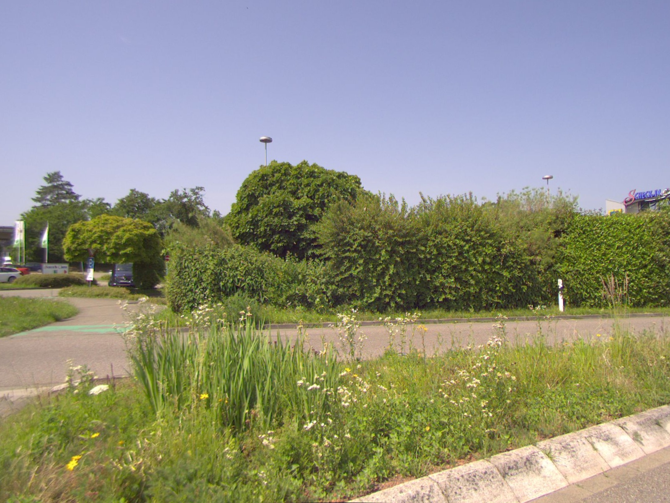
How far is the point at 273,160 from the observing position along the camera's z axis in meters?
15.2

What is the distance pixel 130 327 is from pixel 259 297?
3.37m

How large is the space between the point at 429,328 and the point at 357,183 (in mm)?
7991

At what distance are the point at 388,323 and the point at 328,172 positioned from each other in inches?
254

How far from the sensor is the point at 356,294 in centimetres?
1216

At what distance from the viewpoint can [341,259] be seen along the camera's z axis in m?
11.9

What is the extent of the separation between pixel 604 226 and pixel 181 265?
14.9 m

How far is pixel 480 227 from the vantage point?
12.9 m

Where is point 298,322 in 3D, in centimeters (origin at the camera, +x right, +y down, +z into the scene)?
(-92, 175, 1052)

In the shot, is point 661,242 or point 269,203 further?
point 661,242

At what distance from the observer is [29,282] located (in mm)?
27921

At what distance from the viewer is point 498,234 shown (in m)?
13.3

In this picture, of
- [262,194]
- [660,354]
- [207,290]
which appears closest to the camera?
[660,354]

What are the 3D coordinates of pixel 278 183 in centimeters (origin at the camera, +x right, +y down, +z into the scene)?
(-200, -231, 1474)

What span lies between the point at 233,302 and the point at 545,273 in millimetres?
10500

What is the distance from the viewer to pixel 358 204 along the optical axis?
12839mm

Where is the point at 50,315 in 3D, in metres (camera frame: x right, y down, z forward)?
(-8.09, 1.75, 11.86)

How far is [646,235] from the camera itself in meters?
15.0

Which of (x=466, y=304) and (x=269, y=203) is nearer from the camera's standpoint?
(x=466, y=304)

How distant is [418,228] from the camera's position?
40.4ft

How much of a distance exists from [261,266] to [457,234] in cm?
597

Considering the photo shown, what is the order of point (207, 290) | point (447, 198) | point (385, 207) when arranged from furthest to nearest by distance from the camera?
point (447, 198) → point (385, 207) → point (207, 290)
